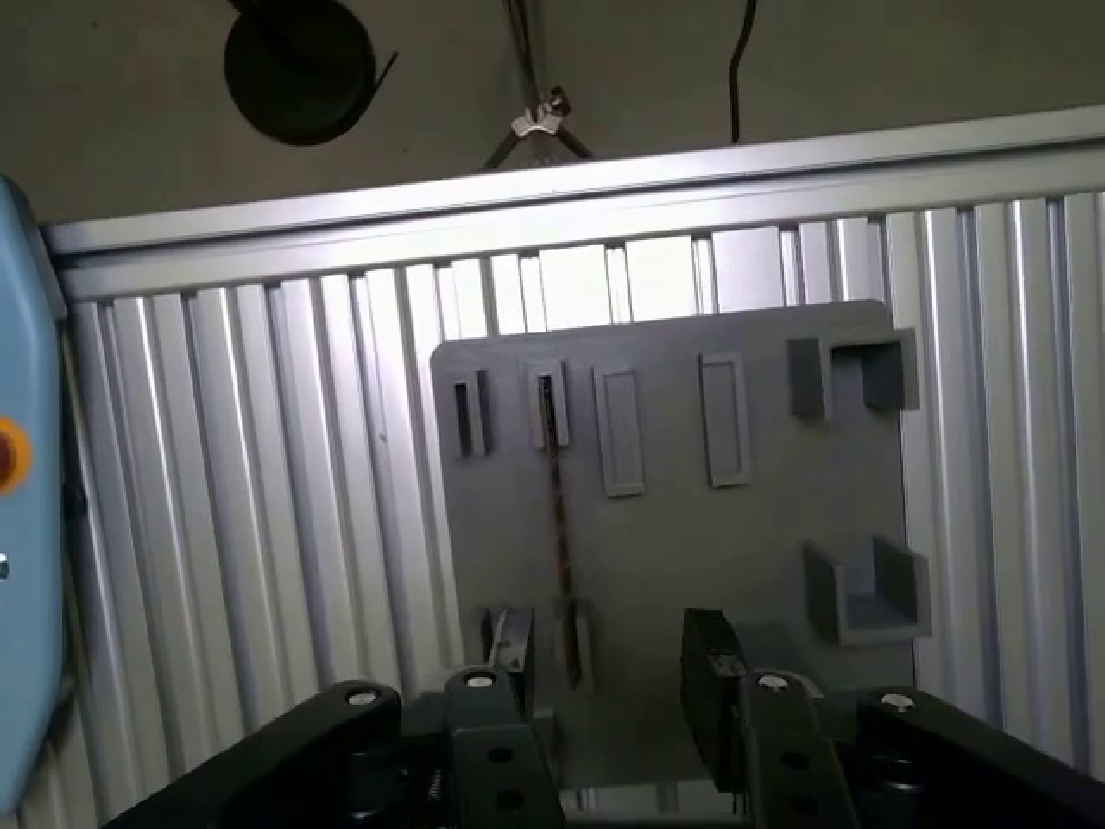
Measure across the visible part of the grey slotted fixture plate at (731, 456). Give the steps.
Actual span ≈ 20.5 cm
Opposite edges: (455, 571), (902, 526)
Span in pixels = sqrt((902 - 455)^2 + (571 - 526)^2) = 449 px
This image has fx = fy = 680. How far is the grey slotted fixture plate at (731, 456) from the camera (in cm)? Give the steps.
Depth = focal length * actual span / span in pixels = 680 * 20.5 / 449 = 31.0 cm
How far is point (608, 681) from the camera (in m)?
0.316
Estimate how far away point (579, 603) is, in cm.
30.7
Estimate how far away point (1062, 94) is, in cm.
105.4
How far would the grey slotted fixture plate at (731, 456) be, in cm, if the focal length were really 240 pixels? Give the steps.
Depth = focal length * actual span / span in pixels = 240 * 20.5 / 449 = 11.0 cm
